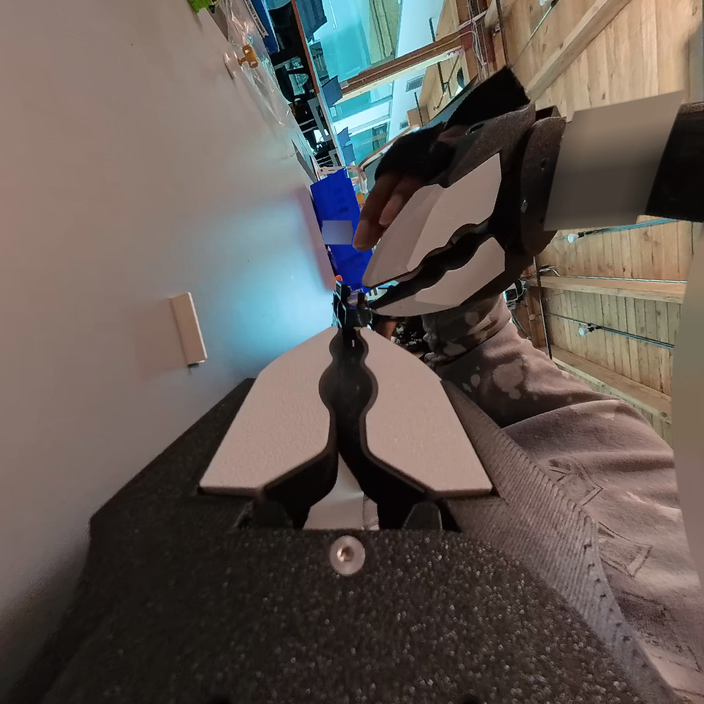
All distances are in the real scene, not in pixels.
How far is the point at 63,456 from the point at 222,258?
0.145 meters

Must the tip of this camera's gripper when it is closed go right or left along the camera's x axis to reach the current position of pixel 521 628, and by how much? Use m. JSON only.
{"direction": "right", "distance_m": 0.025}

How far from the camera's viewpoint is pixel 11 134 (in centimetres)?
8.9

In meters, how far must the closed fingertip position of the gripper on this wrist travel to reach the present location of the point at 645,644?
0.251

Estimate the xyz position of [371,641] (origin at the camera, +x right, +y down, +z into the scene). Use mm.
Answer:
(3, 40, 40)

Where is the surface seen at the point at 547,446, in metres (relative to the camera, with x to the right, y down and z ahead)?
(0.213, 0.102, 0.320)

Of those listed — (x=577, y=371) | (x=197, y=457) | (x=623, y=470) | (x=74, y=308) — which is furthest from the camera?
(x=577, y=371)

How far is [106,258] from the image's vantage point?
0.359ft

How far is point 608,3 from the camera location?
2.436 metres

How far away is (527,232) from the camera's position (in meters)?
0.176

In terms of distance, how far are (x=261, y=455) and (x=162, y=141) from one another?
0.191 meters

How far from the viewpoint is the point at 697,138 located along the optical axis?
12.2 centimetres

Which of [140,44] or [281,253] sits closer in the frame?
[140,44]

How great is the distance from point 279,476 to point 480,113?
21.1 cm

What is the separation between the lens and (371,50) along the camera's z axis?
497.4 centimetres

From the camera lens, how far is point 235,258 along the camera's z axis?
0.700 feet

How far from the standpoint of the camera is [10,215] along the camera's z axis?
0.273 ft

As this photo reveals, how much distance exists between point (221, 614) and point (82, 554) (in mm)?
65

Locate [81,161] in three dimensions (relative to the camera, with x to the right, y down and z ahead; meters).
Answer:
(-0.101, -0.071, 0.111)

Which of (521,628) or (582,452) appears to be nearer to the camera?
(521,628)

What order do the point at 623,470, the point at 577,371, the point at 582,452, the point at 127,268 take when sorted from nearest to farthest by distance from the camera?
the point at 127,268
the point at 623,470
the point at 582,452
the point at 577,371

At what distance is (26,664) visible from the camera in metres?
0.063

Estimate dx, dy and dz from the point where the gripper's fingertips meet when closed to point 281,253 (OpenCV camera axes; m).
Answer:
(-0.077, -0.099, 0.182)

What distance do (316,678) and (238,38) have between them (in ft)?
1.793

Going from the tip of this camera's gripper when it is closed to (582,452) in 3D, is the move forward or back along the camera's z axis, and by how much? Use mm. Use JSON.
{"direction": "forward", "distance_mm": 156}

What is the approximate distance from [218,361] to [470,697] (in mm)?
155

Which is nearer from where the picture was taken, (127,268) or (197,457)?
(197,457)
